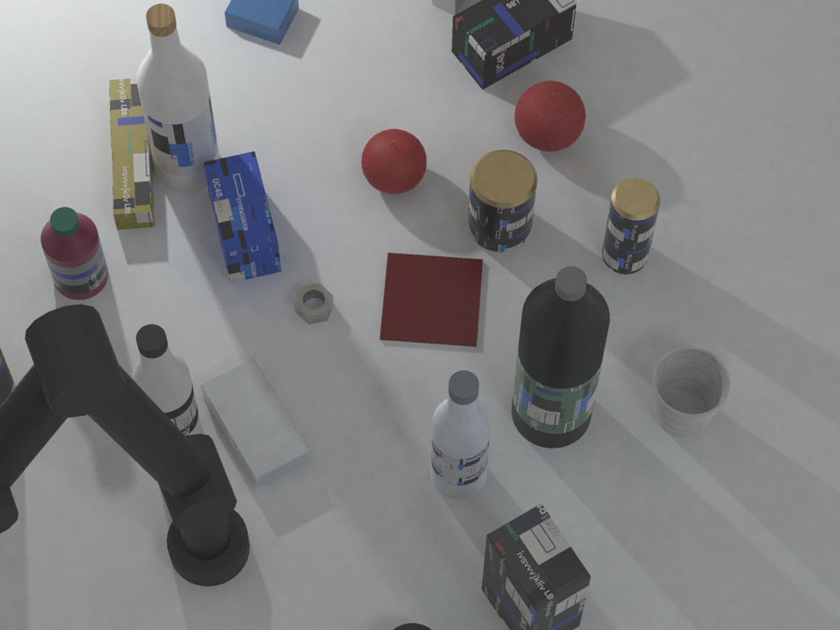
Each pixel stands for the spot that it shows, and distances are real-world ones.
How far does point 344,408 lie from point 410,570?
0.660ft

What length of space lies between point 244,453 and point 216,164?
0.336 metres

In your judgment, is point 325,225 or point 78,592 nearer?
point 78,592

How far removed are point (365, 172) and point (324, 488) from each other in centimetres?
37.5

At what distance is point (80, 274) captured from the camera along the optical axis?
2300 millimetres

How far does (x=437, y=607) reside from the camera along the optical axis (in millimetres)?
2193

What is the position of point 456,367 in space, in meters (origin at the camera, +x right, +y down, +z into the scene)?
(0.040, 0.058, 2.318)

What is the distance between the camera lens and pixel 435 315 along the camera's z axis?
2.341 meters

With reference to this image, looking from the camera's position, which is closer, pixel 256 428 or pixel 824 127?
pixel 256 428

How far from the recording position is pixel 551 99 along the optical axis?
238.6 cm

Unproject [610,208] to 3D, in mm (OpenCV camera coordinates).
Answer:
(207, -116, 2281)

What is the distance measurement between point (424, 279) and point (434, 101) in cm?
24.0

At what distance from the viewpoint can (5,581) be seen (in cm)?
220.3

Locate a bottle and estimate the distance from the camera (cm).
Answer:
(559,359), 207.5 cm

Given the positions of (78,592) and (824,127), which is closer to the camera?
(78,592)

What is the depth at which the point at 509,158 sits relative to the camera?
2.311 meters

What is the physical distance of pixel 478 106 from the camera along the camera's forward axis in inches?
97.27

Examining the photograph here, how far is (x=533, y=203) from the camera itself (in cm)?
232.4
